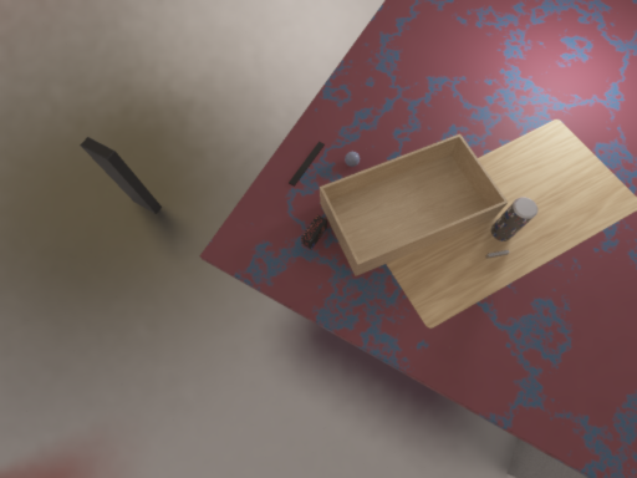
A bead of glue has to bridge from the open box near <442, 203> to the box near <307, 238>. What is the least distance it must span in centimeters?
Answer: About 1.0 centimeters.
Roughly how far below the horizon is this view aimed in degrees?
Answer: About 67°.
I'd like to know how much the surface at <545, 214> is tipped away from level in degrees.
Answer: About 0°.
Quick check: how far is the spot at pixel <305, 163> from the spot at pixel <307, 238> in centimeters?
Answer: About 24.1 centimeters.
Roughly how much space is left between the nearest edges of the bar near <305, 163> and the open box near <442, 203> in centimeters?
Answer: About 8.7 centimeters.
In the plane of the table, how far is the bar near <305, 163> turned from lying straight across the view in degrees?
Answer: About 58°.
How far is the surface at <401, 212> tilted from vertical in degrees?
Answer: About 90°.
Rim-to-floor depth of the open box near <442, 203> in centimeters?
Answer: About 7.7 centimeters.
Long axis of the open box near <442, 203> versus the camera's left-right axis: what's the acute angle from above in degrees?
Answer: About 23°.
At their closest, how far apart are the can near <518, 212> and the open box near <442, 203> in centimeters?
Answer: About 1.3 centimeters.
